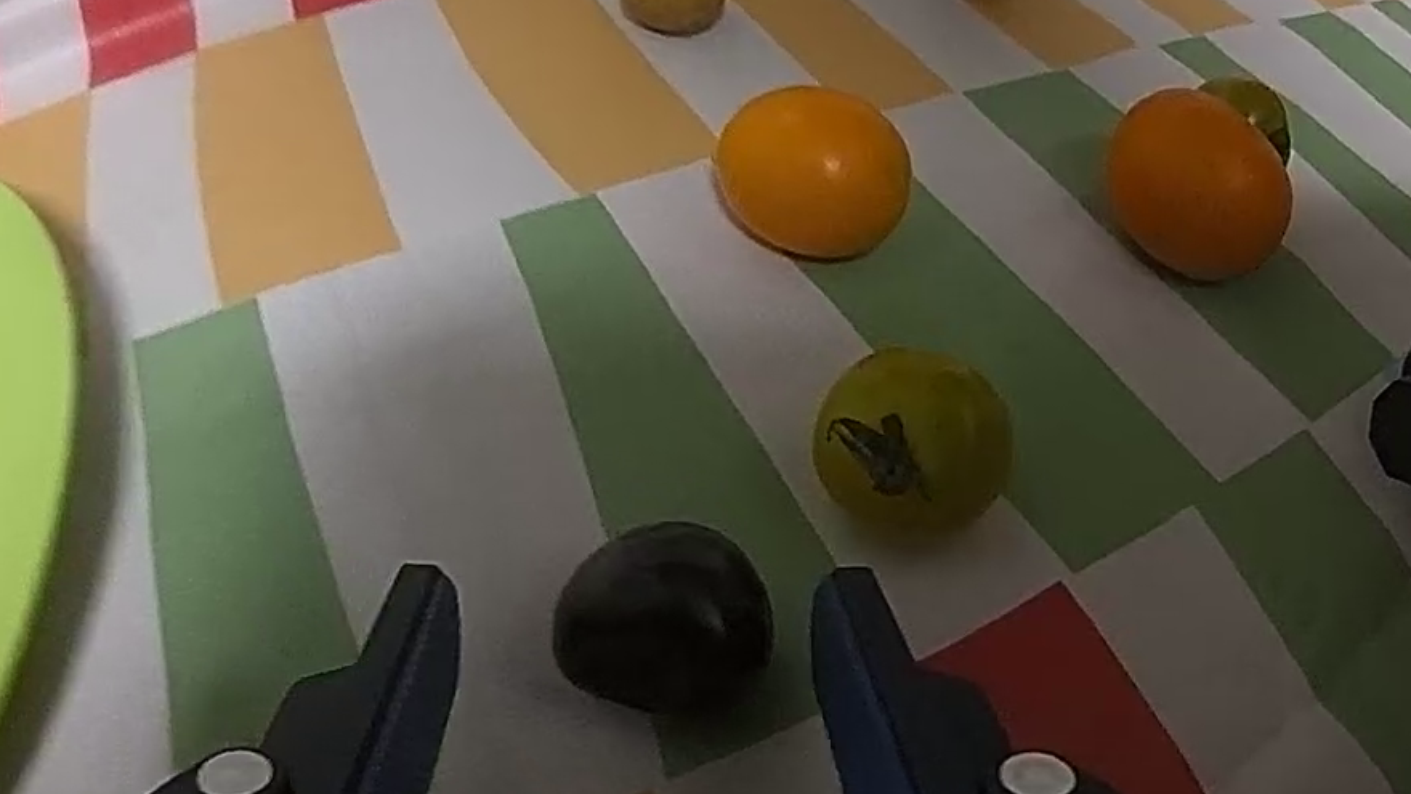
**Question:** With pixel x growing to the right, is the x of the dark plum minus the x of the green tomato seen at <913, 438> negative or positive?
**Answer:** negative

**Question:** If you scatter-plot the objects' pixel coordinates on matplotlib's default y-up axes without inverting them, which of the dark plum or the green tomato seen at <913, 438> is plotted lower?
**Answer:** the green tomato

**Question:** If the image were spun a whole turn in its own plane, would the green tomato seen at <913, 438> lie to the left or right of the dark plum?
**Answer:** right

